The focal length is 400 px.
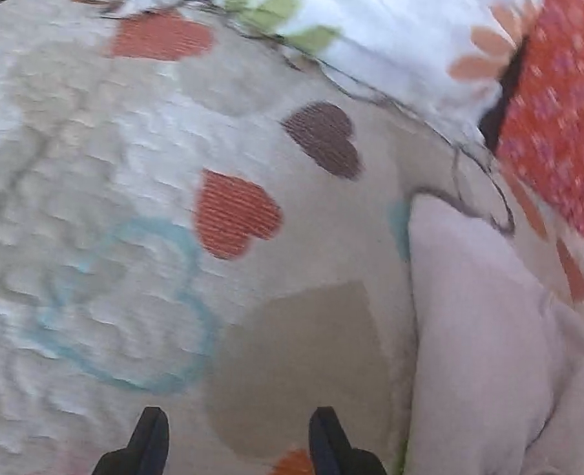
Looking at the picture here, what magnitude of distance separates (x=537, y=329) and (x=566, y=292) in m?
0.20

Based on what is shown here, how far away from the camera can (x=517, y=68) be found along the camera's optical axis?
1.363ft

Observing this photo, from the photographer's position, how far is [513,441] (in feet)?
0.63

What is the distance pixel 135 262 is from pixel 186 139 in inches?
3.77

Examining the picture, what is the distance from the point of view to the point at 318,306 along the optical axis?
0.746 feet

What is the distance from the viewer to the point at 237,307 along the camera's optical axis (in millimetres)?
205

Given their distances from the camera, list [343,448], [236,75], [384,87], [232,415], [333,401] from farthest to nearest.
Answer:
[384,87] > [236,75] > [333,401] > [232,415] > [343,448]

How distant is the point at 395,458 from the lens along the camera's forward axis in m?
0.20

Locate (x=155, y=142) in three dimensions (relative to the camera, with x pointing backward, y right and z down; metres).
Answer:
(-0.235, -0.083, -0.062)

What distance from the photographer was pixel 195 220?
0.22m

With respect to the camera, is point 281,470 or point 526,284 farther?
point 526,284

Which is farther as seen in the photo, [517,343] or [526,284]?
[526,284]

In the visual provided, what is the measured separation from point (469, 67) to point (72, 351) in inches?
16.13

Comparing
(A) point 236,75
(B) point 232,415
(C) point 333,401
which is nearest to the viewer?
(B) point 232,415

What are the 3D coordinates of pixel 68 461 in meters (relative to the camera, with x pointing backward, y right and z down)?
(-0.124, -0.091, 0.089)

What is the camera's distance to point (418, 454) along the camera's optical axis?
18.7 cm

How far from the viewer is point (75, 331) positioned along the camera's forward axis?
0.16 m

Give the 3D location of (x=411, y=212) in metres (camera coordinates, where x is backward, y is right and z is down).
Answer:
(-0.305, 0.094, -0.022)

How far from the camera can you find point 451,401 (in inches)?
7.86

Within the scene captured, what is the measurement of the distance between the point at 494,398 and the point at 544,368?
7.9 centimetres

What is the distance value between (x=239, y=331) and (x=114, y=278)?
6.9 centimetres

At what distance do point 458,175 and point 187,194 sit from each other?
281 mm

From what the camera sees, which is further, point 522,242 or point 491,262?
point 522,242
